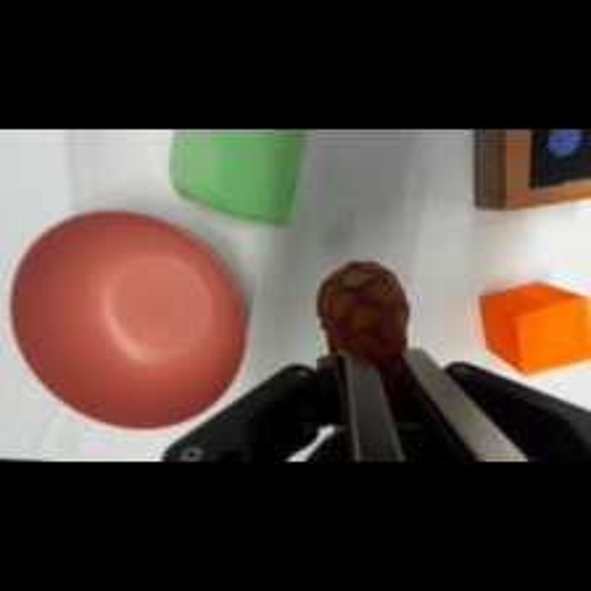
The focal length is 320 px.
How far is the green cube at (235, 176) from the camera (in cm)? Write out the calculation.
Real size ≈ 9.9 cm
Endpoints: (170, 176), (296, 176)
Size in pixels = 296 - 170 = 126 px
Distance from the camera = focal length × real size / size in pixels = 320 × 9.9 / 126 = 25.1 cm
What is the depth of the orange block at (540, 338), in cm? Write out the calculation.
Real size ≈ 7.2 cm
Endpoints: (528, 287), (548, 369)
Size in pixels = √((548 - 528)² + (369 - 287)²) = 84 px
Distance from the camera = focal length × real size / size in pixels = 320 × 7.2 / 84 = 27.4 cm
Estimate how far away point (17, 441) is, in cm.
33.7
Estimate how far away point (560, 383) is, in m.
0.33
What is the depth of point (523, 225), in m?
0.28
